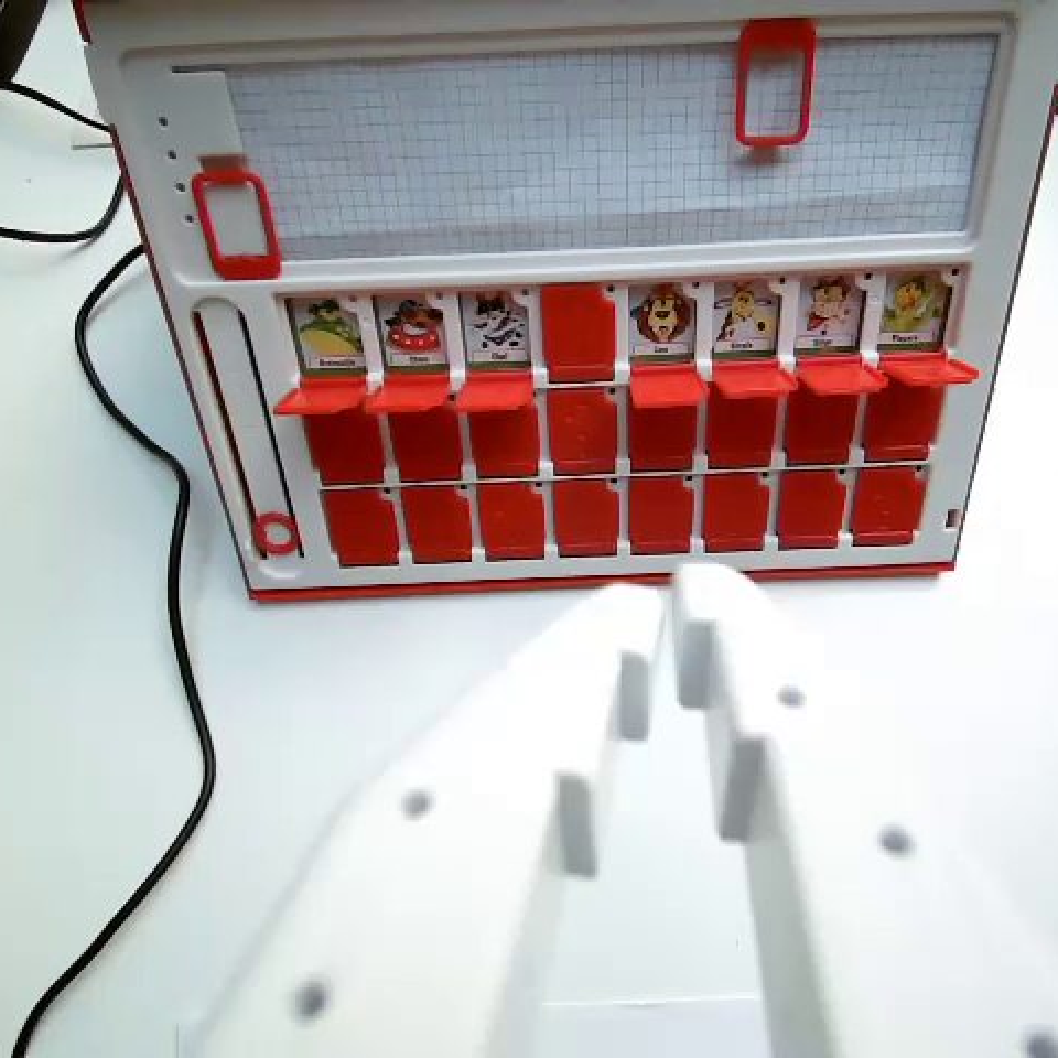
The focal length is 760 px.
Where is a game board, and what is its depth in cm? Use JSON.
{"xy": [600, 311], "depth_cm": 27.7}
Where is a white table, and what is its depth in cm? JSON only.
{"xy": [5, 616], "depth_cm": 32.7}
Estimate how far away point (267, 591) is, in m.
0.330
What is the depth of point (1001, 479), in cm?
34.9
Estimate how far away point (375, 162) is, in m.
0.251
